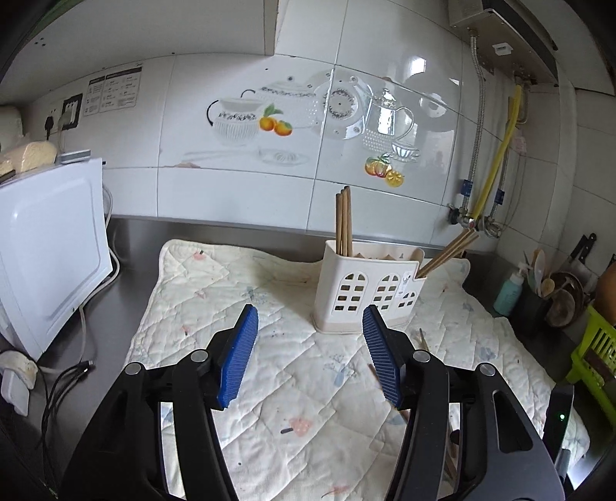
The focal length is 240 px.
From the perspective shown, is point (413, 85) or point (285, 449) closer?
point (285, 449)

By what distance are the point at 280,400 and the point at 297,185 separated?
380 mm

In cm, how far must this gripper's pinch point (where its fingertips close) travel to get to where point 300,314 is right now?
29.4

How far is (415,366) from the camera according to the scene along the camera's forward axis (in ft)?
0.227

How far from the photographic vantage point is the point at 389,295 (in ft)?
1.226

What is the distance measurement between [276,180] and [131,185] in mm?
327

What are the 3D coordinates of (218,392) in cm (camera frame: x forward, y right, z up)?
(6.1, -2.9, -4.5)

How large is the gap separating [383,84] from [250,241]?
43.8cm

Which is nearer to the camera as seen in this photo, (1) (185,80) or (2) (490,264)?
(1) (185,80)

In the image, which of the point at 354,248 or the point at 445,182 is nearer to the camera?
the point at 354,248

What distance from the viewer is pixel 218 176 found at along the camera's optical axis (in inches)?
16.84

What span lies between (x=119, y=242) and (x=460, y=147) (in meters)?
0.864

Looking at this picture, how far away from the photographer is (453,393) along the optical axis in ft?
0.197

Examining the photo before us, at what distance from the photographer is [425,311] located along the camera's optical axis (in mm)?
480

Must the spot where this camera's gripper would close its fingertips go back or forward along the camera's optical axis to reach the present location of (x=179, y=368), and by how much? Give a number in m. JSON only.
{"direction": "back", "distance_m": 0.067}

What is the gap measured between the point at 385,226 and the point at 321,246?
164 mm

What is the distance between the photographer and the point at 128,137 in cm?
34.9

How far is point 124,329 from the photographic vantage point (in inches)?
11.17

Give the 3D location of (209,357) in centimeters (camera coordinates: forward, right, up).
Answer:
(7.2, -3.6, -3.8)

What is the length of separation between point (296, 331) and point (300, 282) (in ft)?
0.479

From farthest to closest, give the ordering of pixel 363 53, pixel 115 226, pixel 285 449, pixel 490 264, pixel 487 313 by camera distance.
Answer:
pixel 490 264 → pixel 487 313 → pixel 115 226 → pixel 363 53 → pixel 285 449

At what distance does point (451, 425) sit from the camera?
0.211 meters

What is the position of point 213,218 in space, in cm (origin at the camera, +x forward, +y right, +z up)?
(45.9, -20.2, 6.3)

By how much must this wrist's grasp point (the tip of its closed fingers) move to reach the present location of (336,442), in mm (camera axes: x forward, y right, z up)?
(68, 29, -181)

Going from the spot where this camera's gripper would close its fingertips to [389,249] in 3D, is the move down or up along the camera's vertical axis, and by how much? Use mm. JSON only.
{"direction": "up", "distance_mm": 35}

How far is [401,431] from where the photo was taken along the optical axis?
0.211 m

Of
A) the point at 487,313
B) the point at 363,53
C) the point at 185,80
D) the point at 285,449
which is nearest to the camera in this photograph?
the point at 285,449
